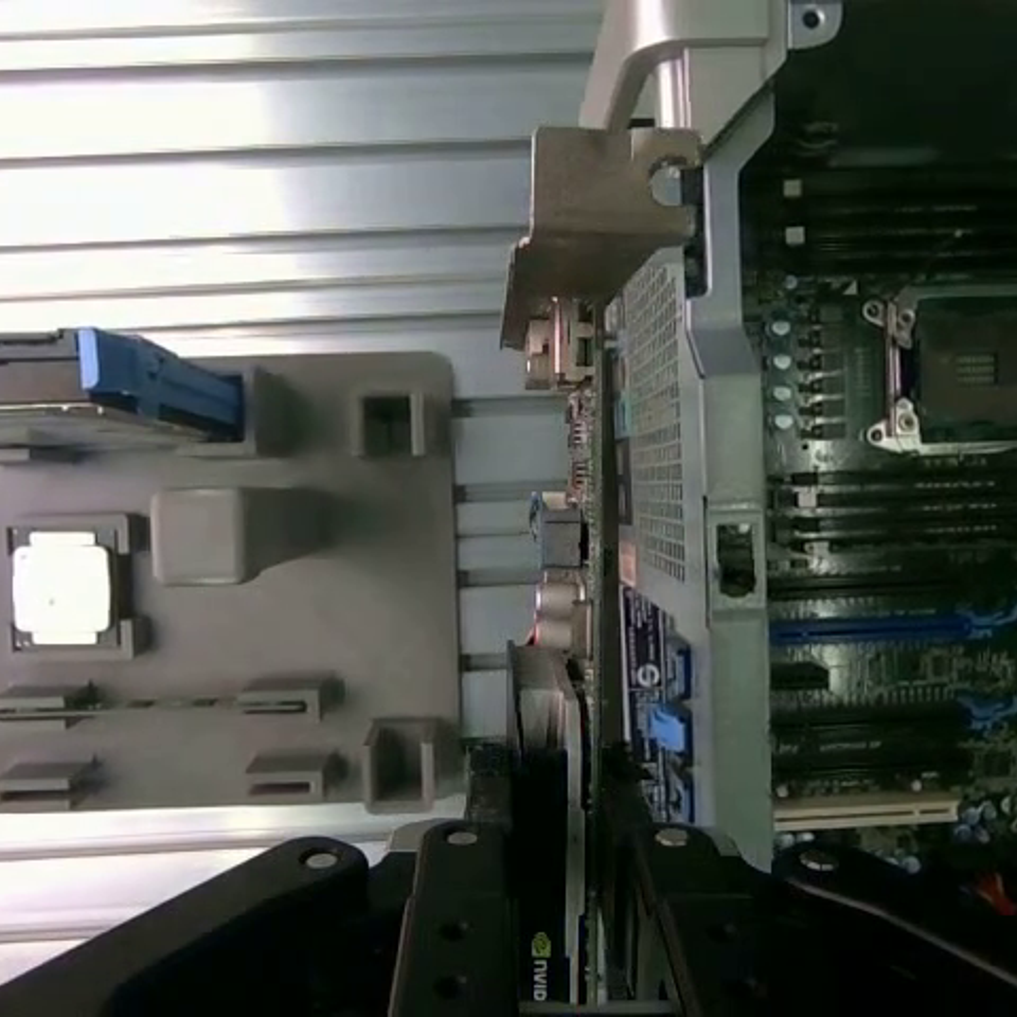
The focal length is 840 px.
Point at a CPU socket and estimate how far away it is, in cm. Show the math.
Pixel: (975, 354)
Edges: (967, 284), (973, 451)
Apparent span = √((973 − 967)² + (451 − 284)²) = 167 px
Real span ≈ 7.6 cm
Distance from the camera = focal length × real span ÷ apparent span = 840 × 7.6 ÷ 167 = 38.2 cm
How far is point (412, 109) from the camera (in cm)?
38.4
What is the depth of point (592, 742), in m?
0.136
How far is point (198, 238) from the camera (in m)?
0.386
